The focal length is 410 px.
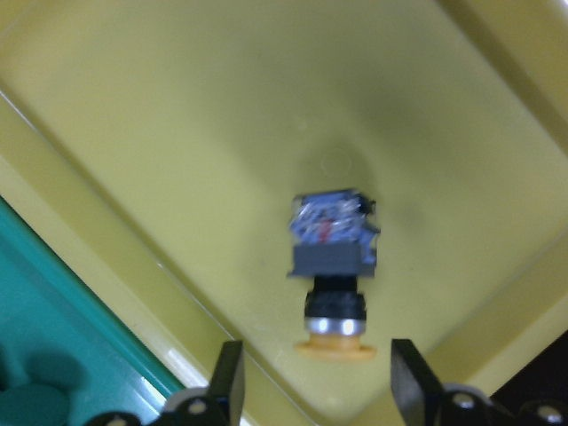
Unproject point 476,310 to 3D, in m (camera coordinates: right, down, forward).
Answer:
(0.106, 0.054, 0.231)

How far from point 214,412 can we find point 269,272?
4.79 inches

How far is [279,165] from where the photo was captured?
8.86 inches

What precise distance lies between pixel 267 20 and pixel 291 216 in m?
0.105

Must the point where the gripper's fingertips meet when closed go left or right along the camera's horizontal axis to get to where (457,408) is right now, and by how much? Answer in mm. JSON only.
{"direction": "right", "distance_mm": 35}

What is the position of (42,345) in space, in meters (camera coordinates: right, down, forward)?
(-0.138, 0.075, 0.234)

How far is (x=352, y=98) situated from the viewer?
22.2 centimetres

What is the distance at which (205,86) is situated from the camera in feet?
0.728

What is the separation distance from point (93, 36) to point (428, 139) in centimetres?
18.8

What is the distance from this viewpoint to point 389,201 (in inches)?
8.91

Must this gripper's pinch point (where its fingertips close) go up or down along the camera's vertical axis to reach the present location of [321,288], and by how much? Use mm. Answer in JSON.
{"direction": "up", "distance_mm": 22}

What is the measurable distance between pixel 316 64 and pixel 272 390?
0.179m

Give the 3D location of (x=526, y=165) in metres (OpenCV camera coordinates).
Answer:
(0.131, -0.026, 0.225)

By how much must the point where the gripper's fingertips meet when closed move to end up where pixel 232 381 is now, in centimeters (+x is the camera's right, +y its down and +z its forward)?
(-2.8, -0.7, -3.6)

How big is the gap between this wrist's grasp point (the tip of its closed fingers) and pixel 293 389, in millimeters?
85

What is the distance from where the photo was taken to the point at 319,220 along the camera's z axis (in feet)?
0.657

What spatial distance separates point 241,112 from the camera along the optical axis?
0.223m

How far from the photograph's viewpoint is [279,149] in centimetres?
22.4

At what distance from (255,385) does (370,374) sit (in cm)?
6.5

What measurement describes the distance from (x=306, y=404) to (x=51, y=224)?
16.5 cm

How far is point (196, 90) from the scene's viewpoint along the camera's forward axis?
22.2 cm

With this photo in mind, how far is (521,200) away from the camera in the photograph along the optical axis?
0.743ft
